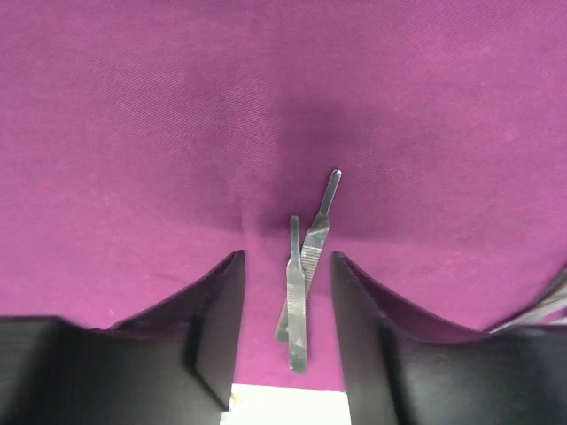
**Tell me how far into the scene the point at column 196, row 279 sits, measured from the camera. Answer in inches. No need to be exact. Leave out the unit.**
7

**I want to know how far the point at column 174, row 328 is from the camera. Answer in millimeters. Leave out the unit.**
70

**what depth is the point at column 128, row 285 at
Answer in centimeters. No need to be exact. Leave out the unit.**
20

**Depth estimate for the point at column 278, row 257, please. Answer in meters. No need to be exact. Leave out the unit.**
0.17

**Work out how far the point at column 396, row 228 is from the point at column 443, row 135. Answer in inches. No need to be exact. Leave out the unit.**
2

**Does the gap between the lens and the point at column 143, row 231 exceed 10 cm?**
Yep

